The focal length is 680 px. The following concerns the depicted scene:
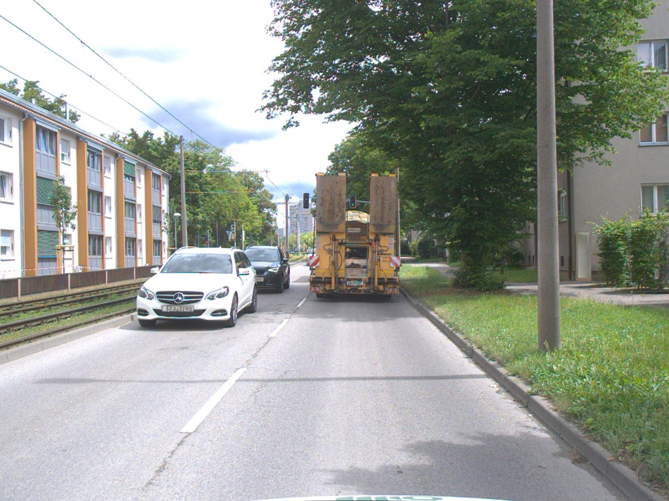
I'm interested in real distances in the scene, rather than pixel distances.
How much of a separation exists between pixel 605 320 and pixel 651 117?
32.0 ft

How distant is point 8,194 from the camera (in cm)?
3376

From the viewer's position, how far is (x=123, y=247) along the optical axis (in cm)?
4826

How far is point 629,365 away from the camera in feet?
21.3

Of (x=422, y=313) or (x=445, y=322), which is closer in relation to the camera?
(x=445, y=322)

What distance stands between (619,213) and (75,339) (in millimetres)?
20817

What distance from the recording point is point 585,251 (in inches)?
1002

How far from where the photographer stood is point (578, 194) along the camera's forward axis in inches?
1006

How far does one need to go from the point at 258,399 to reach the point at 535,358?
10.6 ft

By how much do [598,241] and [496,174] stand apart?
523cm

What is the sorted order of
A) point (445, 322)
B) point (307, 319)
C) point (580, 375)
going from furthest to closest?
1. point (307, 319)
2. point (445, 322)
3. point (580, 375)

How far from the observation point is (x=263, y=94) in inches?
934

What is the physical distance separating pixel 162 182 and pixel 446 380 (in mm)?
52953

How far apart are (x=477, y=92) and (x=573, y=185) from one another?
341 inches

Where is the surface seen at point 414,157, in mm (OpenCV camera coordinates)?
(2581, -2872, 21713)

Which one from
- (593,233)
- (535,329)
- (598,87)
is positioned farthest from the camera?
(593,233)

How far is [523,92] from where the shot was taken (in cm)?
1888

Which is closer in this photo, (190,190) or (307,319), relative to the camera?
(307,319)

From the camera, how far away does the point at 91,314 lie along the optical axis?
57.8 ft

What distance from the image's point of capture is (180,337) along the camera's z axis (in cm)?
1172

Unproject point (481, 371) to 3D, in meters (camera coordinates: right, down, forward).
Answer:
(1.85, 1.45, 8.45)

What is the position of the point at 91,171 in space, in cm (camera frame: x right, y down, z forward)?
(-1517, -469, 4259)

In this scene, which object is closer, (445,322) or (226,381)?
(226,381)
